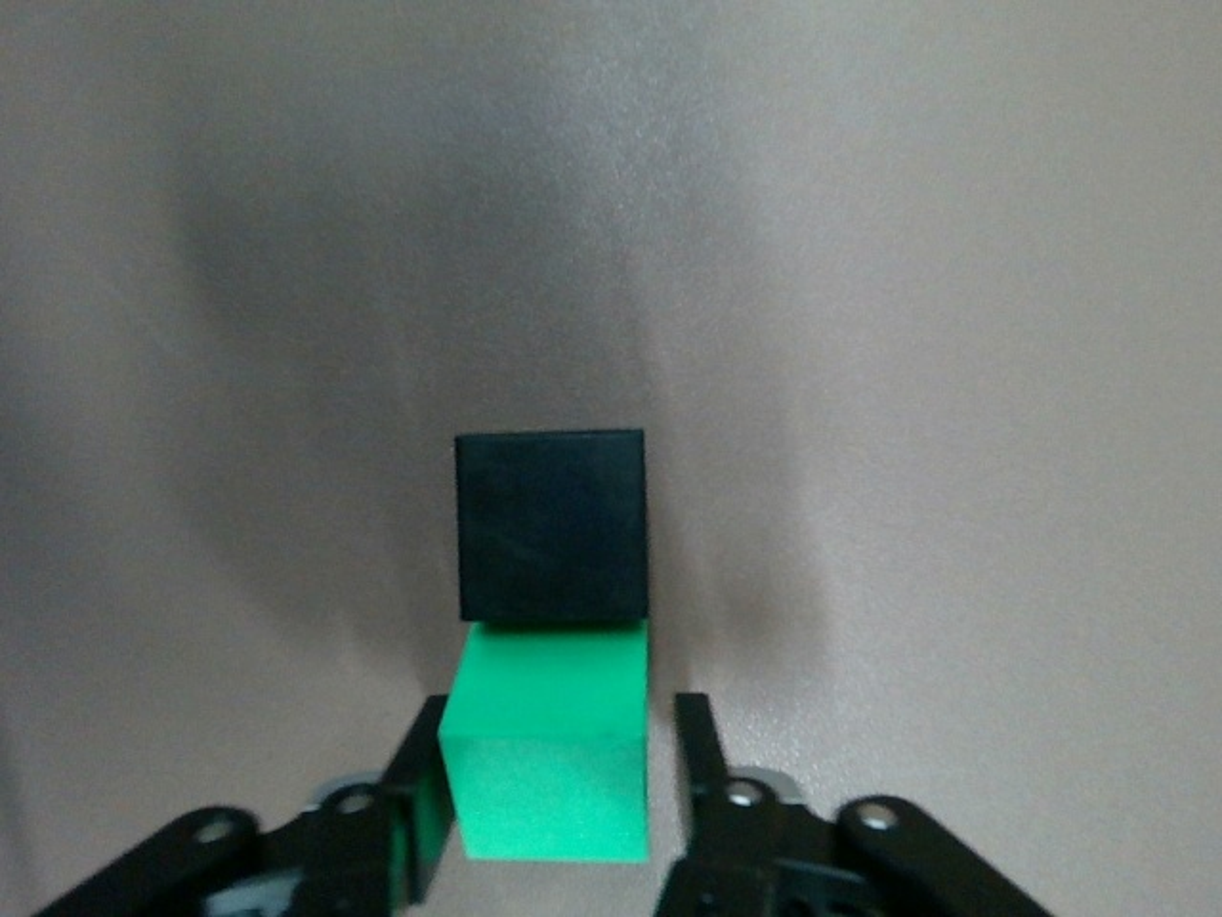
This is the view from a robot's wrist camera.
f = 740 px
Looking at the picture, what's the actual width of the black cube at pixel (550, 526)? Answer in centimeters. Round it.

3

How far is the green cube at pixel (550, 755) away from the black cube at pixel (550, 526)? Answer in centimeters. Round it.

4

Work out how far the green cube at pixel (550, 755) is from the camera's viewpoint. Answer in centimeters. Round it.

12

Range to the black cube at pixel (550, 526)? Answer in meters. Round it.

0.13

